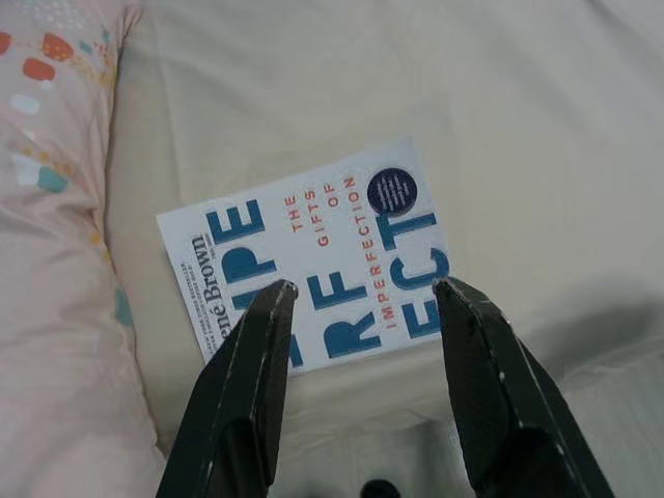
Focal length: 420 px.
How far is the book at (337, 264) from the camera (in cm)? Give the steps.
Real span ≈ 20.3 cm
Edges: (187, 311), (442, 232)
Span in the image = √((442 - 187)² + (311 - 232)²) = 267 px
Depth = focal length · real span / span in the image = 420 · 20.3 / 267 = 31.9 cm
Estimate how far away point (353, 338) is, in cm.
31.5
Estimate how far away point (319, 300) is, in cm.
31.7
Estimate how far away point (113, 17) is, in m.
0.503
